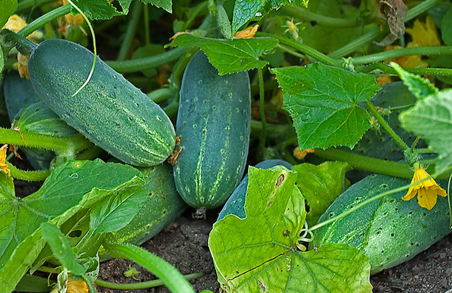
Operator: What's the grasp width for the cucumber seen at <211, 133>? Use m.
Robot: 0.060 meters
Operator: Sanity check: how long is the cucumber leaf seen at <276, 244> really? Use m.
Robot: 0.111 meters
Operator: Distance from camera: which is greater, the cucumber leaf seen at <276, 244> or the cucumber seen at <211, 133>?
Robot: the cucumber
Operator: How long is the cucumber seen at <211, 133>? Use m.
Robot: 0.127 meters
